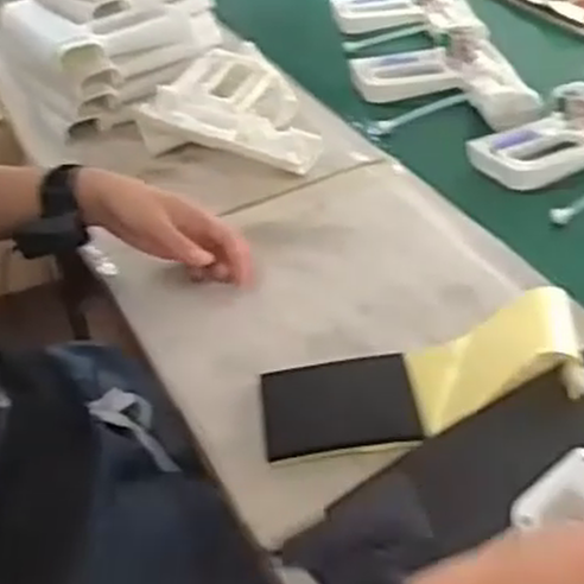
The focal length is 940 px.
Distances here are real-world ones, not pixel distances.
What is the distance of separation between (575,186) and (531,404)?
0.362m

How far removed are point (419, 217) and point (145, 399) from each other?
316 millimetres

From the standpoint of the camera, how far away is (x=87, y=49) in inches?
43.27

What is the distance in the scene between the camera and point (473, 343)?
0.729m

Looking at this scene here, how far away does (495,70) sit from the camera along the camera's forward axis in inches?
45.64

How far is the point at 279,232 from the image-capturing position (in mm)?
943

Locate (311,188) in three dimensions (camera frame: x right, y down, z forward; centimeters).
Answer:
(2.1, -11.0, 99.8)

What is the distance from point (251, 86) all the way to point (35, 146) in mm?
299

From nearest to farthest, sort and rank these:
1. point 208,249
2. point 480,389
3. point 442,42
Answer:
1. point 480,389
2. point 208,249
3. point 442,42

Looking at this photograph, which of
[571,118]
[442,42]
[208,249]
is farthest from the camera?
[442,42]

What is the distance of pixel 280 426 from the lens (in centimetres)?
73.1

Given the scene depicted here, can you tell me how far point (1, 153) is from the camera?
3.950 ft

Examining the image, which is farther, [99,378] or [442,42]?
[442,42]

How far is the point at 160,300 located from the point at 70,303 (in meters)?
0.641

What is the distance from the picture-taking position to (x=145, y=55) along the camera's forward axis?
112.8 centimetres

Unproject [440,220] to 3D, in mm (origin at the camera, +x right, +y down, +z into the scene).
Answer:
(144, -69, 905)

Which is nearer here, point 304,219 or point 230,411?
point 230,411

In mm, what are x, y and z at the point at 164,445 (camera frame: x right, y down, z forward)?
(-119, 144, 895)

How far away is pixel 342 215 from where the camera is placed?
944 millimetres

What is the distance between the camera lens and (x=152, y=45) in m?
1.126

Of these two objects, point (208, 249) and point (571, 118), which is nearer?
point (208, 249)

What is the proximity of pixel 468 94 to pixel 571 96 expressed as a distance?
128mm

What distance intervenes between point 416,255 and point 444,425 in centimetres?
21.8
